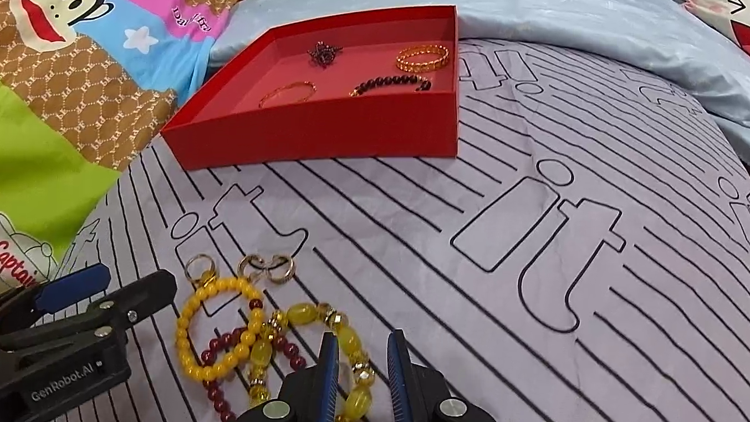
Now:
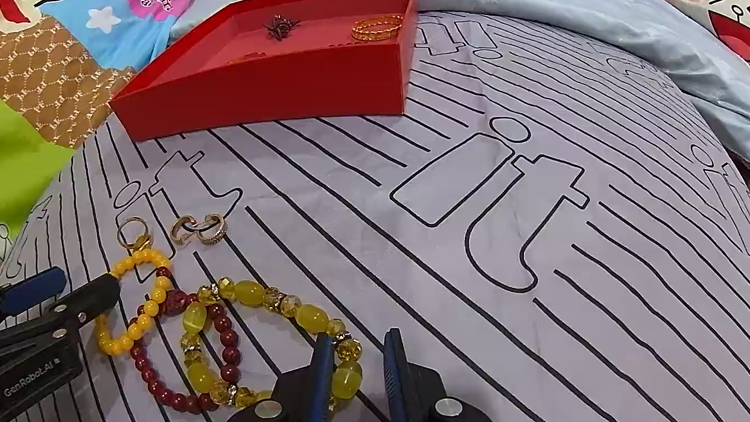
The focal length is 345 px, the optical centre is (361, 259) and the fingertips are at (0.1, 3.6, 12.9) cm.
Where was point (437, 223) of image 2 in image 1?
[493, 269]
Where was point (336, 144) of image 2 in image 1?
[395, 186]
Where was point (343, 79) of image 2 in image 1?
[401, 123]
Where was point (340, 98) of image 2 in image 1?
[396, 140]
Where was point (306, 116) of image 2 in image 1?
[364, 155]
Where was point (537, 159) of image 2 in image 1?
[580, 203]
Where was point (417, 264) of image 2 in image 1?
[475, 307]
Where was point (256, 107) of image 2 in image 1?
[312, 145]
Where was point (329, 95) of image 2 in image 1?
[386, 136]
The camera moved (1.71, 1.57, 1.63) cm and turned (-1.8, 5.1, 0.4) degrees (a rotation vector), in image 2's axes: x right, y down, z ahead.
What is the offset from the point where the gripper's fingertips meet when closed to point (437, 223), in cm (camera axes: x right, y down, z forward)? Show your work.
In image 1: (493, 269)
Lens distortion: small
With the camera's turn undone = (493, 269) rotated by (1.8, -5.1, -0.4) degrees = (459, 257)
Disparity in y = 257 - 223 = 34 px
Pixels from centre = 257 - 259 = -2 px
Depth = (focal length * move down - pixels from centre * move ahead) / disparity = (345 * 1.57 - (-2) * 1.63) / 34 = (541.65 - (-3.26)) / 34 = 544.91 / 34 = 16.0 cm
Right of the camera = (x - centre x) * depth / focal length = (437 - 361) * 16.0 / 345 = 3.5 cm
Down from the camera = (y - centre y) * depth / focal length = (223 - 259) * 16.0 / 345 = -1.7 cm
From the fingertips = (right, down, depth) - fingertips = (3.5, -1.7, 16.0) - (0.1, 3.6, 12.9) = (3.4, -5.3, 3.1) cm
Is that point where the fingertips would close? no
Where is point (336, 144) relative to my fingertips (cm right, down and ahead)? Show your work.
In image 1: (395, 186)
Lens distortion: too large to triangulate
Depth by eye ~ 19.5 cm
Right of the camera ~ -1.5 cm
Down from the camera ~ -6.8 cm
From the fingertips = (right, down, depth) - fingertips = (-1.5, -6.8, 19.5) - (0.1, 3.6, 12.9) = (-1.6, -10.4, 6.6) cm
Is that point where the fingertips would close? no
